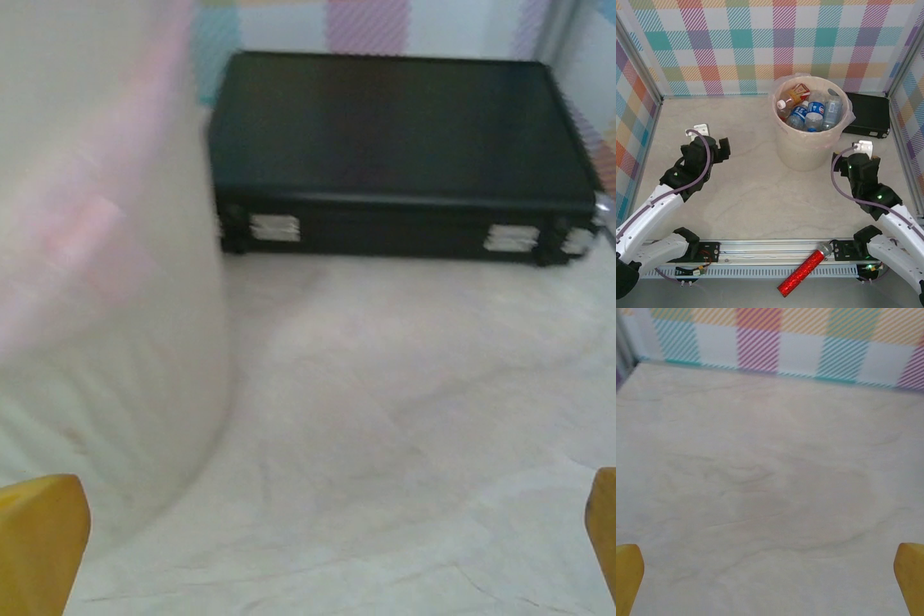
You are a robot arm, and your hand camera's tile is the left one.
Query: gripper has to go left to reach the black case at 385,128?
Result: No.
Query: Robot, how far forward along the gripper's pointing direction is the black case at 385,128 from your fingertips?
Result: That'd be 13.4 inches.
